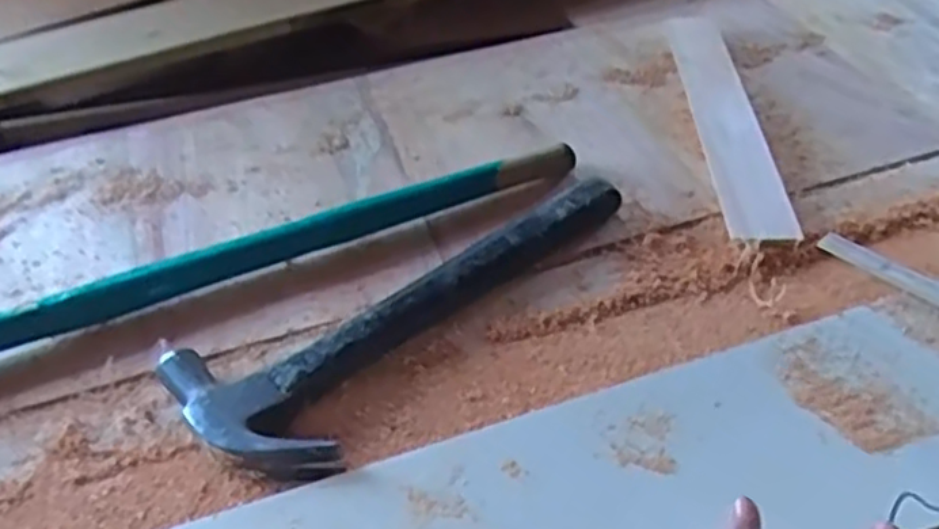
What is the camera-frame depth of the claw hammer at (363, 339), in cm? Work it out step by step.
Edges: (166, 389), (621, 204)
True size across the line of sight ≈ 32.8 cm
Apparent size = √((621 − 166)² + (389 − 204)²) = 491 px
Focal length ≈ 830 px
Depth = focal length × true size / apparent size = 830 × 32.8 / 491 = 55.4 cm
